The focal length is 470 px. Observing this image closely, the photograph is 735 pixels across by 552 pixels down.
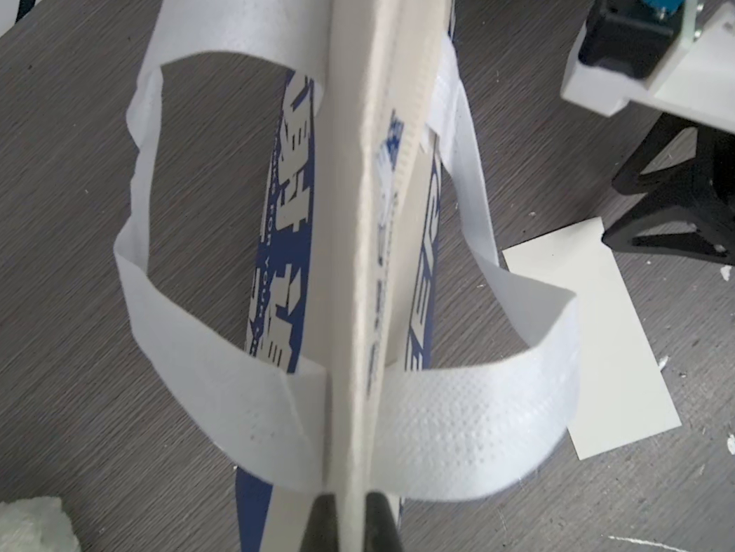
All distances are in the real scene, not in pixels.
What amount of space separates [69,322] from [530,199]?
1.156 feet

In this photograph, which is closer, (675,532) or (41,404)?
(675,532)

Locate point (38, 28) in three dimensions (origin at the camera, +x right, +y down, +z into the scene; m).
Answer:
(-0.277, -0.195, 0.373)

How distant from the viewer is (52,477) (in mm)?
337

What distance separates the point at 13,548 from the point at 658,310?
0.42 m

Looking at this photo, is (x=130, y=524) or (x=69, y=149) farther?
(x=69, y=149)

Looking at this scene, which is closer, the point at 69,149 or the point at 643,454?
the point at 643,454

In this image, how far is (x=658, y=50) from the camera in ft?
0.65

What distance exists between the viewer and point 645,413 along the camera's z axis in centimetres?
32.5

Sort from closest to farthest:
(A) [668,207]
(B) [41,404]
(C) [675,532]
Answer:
(A) [668,207], (C) [675,532], (B) [41,404]

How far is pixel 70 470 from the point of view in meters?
0.34

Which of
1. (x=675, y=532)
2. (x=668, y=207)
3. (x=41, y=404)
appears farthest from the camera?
(x=41, y=404)

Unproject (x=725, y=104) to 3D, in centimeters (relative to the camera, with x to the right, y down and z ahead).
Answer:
(15.4, -7.0, 21.0)

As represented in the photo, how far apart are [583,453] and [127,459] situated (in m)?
0.32

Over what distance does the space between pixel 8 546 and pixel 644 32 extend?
39.7 centimetres

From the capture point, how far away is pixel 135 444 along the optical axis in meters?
0.34

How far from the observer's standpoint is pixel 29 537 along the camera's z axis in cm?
26.5

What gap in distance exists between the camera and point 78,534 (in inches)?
13.07

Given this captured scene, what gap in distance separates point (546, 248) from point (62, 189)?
0.37 m

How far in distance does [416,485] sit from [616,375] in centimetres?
27.6

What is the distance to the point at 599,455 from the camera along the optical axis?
324 mm

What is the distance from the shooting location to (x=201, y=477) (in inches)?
13.08

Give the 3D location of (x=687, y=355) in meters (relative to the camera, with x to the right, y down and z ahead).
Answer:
(0.212, 0.048, 0.328)
